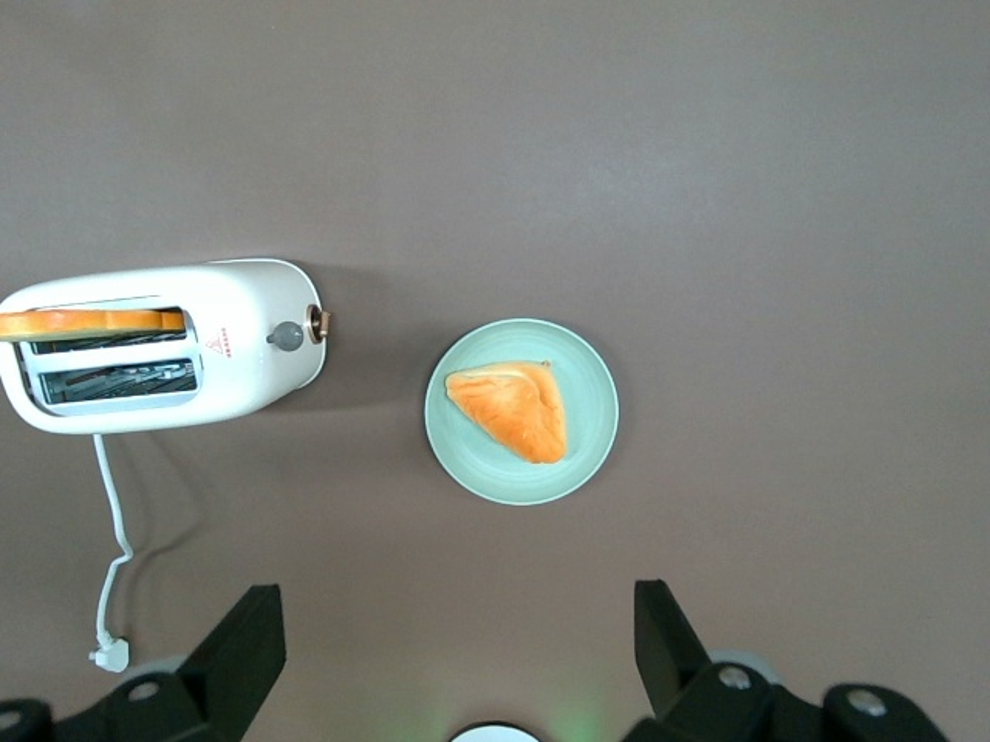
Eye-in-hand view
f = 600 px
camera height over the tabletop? 24.5 inches
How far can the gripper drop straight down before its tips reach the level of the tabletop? 18.9 inches
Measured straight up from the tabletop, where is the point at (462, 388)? 1.3 inches
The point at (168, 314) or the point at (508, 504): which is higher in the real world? the point at (168, 314)
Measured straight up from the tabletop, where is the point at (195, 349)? 6.3 inches
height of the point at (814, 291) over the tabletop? 0.0 inches
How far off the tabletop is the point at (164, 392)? 6.0 inches
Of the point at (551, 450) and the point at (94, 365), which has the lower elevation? the point at (551, 450)
